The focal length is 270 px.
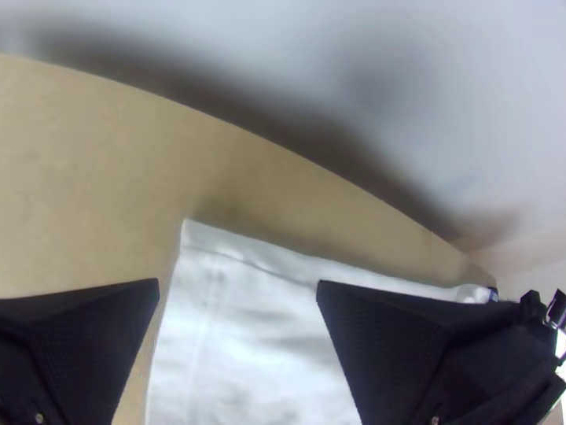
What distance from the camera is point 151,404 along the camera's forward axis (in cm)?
11.0

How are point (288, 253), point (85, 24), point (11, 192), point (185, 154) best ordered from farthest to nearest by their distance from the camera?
point (85, 24) > point (288, 253) > point (185, 154) > point (11, 192)

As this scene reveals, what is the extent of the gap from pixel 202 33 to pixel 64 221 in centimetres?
29.4

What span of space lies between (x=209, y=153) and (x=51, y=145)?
108 millimetres

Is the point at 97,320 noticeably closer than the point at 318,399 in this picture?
Yes

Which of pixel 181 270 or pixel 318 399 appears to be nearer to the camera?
pixel 181 270

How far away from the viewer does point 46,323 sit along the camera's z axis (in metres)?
0.035

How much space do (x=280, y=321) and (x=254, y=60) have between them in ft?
1.049

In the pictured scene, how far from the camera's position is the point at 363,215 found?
0.262 metres

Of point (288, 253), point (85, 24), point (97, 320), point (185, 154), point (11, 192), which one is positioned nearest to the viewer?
point (97, 320)

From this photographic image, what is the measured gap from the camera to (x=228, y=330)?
15.1 cm

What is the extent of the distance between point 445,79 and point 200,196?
369 millimetres

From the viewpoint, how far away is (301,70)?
337mm

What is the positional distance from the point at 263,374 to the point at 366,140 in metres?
0.408

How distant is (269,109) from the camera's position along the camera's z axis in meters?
0.406

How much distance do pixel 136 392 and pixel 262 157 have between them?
0.183 metres

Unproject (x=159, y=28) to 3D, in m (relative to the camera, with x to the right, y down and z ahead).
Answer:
(-0.151, -0.246, 0.270)

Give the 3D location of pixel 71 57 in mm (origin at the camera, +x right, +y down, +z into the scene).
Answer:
(-327, -259, 284)

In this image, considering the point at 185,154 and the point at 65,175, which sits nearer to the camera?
the point at 65,175

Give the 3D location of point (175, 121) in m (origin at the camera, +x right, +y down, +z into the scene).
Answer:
(-0.073, -0.064, 0.172)

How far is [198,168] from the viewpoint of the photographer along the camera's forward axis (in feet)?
0.562

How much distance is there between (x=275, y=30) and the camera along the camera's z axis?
28.1 centimetres

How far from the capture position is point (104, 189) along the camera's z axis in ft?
0.429
